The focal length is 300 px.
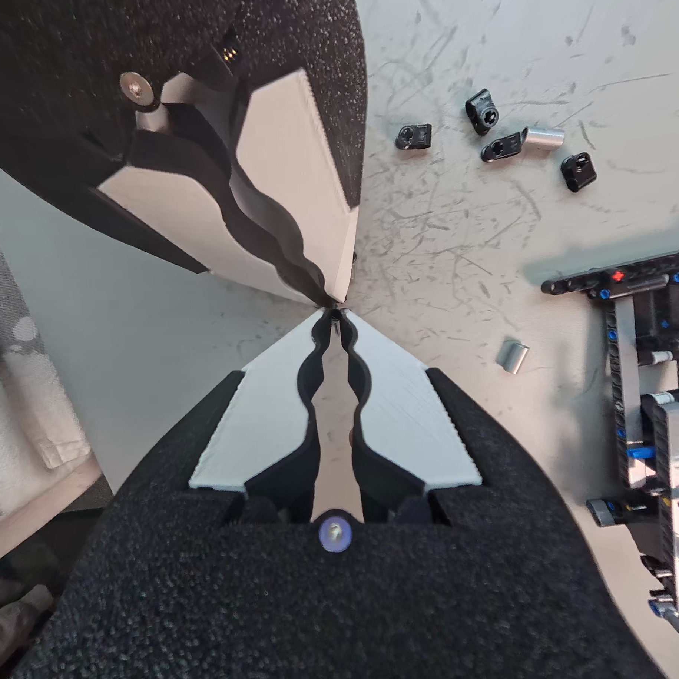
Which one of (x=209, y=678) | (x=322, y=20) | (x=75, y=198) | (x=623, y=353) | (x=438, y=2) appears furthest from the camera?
(x=623, y=353)

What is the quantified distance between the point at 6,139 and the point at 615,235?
0.226 m

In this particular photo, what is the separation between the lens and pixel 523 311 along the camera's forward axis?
0.532 ft

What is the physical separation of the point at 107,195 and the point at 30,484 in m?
0.202

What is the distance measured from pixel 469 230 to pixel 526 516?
5.18 inches

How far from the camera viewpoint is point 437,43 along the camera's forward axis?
0.128 m

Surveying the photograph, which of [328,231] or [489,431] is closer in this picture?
[489,431]

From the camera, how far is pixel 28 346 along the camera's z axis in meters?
0.177

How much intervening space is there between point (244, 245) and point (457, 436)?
93mm

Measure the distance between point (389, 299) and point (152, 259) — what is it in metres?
0.131

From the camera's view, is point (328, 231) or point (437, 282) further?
point (437, 282)

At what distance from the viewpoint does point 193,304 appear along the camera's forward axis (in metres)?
0.170

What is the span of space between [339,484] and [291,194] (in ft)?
0.607

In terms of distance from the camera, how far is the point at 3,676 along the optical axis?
2.830 feet

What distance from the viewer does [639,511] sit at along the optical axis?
17.3cm

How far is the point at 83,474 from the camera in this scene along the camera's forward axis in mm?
223

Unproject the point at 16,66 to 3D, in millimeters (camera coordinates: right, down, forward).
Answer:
(-61, -51, 56)

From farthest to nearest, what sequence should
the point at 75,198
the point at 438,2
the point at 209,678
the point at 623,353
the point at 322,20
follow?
1. the point at 623,353
2. the point at 438,2
3. the point at 75,198
4. the point at 322,20
5. the point at 209,678

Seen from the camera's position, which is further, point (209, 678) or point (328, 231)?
point (328, 231)

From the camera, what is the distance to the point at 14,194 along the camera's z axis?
155 mm

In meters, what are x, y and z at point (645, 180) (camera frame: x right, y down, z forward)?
(0.142, -0.074, 0.140)

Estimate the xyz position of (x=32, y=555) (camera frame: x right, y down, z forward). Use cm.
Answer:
(-106.7, 74.9, 102.4)

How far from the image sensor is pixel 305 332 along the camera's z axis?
4.47 inches
